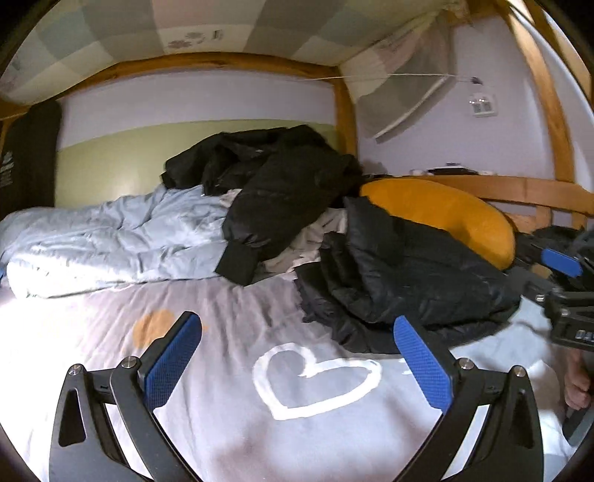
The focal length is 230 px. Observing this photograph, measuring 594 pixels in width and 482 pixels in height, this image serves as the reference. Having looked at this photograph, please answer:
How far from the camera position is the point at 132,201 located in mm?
732

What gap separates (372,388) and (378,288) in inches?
4.08

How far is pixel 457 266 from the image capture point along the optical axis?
0.836 ft

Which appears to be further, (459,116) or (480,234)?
(459,116)

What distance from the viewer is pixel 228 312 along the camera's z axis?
1.229 ft

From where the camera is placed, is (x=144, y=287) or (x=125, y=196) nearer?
(x=144, y=287)

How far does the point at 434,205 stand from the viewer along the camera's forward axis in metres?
0.502

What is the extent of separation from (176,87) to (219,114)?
10.53 inches

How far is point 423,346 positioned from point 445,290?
0.560 ft

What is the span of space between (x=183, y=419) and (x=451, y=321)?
0.982 feet

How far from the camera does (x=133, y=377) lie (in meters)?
0.056

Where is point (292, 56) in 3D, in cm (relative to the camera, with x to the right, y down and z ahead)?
(-1.2, -93.1, 81.8)

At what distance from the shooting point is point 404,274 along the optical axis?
234 millimetres

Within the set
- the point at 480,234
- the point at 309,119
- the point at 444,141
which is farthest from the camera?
the point at 309,119

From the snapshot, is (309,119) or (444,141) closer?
(444,141)

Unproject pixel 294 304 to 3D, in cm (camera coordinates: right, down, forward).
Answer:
(-0.1, 10.2, 39.6)

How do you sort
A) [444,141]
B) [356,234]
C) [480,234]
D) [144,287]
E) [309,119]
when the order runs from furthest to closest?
[309,119]
[444,141]
[144,287]
[480,234]
[356,234]

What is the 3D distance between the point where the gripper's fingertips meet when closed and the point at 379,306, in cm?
10.7

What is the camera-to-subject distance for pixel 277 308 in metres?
0.387

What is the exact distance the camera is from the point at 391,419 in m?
0.145

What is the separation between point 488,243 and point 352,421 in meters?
0.469

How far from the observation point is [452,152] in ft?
2.108

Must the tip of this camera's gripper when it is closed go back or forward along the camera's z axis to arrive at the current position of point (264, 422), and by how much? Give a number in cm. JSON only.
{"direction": "forward", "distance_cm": 2.8}

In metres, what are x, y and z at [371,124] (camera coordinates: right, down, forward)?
(0.343, -0.556, 0.879)

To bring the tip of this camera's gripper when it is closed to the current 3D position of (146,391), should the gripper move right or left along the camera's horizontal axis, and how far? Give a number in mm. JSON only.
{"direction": "left", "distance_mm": 52}

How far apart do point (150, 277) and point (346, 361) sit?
1.663ft

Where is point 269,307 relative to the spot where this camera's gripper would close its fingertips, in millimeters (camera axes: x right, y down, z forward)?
(-46, 72, 261)
